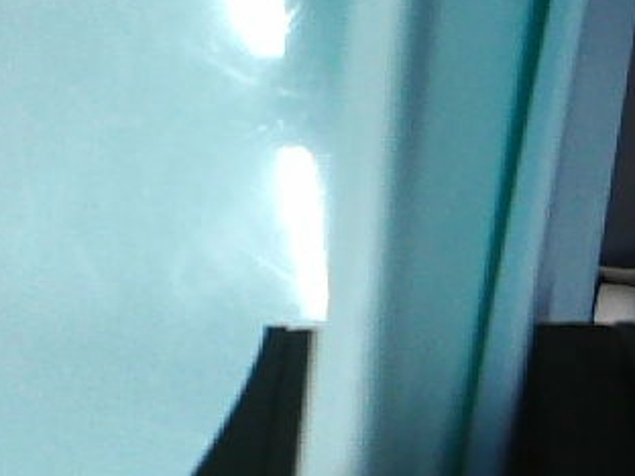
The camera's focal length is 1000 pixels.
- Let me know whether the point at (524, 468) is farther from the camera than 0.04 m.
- yes
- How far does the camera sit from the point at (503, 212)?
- approximately 0.096 m
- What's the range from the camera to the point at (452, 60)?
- approximately 0.076 m
